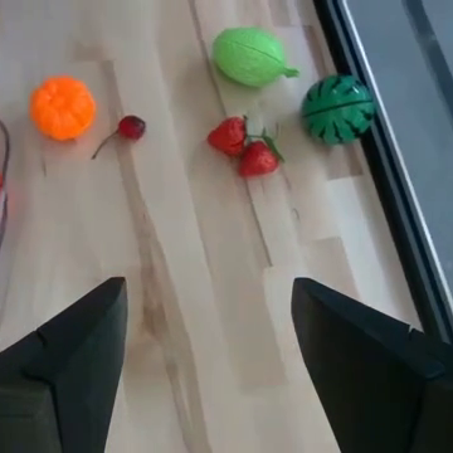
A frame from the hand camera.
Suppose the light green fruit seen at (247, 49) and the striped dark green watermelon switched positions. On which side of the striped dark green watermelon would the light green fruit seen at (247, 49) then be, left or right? Right
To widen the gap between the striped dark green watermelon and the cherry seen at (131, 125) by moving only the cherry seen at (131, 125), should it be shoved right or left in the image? Left
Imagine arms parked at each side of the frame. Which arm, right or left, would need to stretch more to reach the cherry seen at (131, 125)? Right
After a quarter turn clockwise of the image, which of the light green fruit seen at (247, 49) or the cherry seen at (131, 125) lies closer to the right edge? The light green fruit
